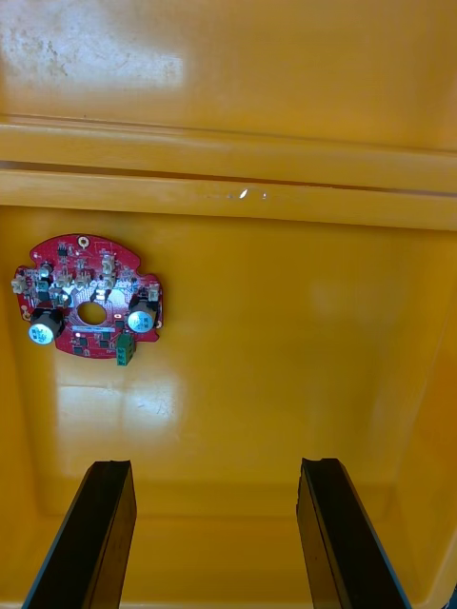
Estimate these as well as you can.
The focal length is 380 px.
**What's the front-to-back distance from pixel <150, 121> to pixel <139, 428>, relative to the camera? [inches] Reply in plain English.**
3 inches, approximately.

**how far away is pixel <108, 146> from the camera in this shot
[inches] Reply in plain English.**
Roughly 6 inches.

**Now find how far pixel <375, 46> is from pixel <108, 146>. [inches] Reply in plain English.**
Best guess: 6 inches.

